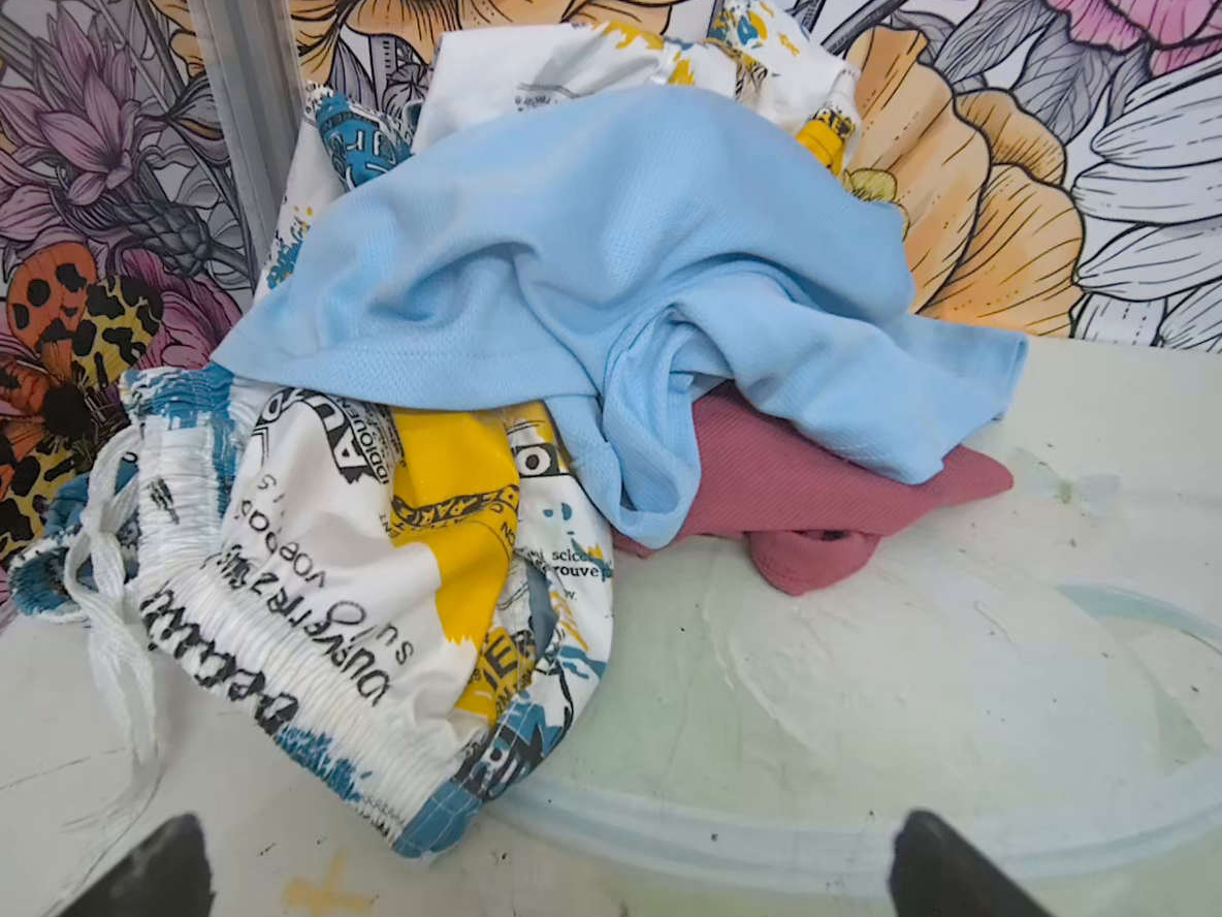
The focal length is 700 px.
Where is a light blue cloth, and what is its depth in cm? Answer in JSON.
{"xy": [615, 250], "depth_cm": 22.2}
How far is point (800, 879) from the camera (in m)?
0.19
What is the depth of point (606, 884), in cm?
18.7
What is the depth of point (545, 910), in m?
0.18
